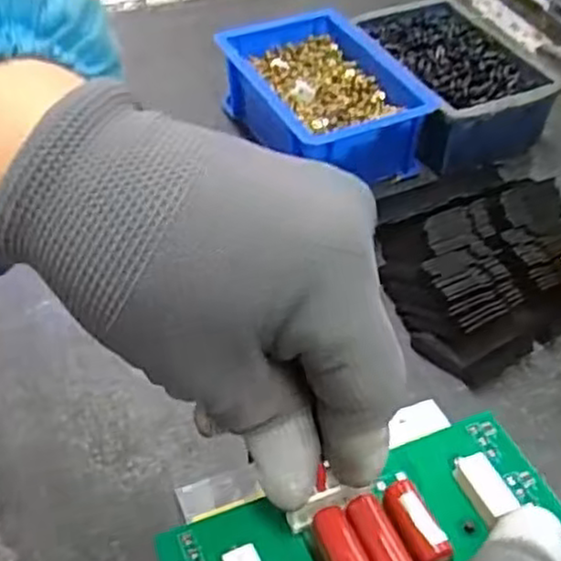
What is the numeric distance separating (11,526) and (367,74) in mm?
368

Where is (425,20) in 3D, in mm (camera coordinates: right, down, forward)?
(108, -193, 560)

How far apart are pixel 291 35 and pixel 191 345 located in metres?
0.413

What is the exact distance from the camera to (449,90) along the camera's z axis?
510 millimetres

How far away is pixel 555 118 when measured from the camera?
0.568m

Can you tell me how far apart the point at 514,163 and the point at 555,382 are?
0.661ft

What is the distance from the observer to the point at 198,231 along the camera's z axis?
0.179 metres

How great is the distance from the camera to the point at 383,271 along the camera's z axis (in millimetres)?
432

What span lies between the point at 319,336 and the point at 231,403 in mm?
37

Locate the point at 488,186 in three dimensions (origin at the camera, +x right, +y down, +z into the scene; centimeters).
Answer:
(13.1, -5.8, 46.4)

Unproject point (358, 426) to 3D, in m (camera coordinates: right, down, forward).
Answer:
(0.021, 0.040, 0.196)

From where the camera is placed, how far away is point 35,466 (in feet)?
1.130

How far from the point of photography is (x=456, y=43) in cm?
54.7

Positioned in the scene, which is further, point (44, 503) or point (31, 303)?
point (31, 303)

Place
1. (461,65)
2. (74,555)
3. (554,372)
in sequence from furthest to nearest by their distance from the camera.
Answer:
1. (461,65)
2. (554,372)
3. (74,555)

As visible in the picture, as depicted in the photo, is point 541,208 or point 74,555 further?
point 541,208

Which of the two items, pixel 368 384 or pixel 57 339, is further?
pixel 57 339

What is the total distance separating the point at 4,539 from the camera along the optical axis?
1.038 ft

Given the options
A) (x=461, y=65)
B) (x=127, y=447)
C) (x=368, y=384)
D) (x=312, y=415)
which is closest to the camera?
(x=368, y=384)

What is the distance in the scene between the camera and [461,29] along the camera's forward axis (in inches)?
22.02

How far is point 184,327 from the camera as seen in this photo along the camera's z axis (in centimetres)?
17.9

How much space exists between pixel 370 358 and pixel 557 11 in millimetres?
625

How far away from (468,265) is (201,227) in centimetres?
25.8
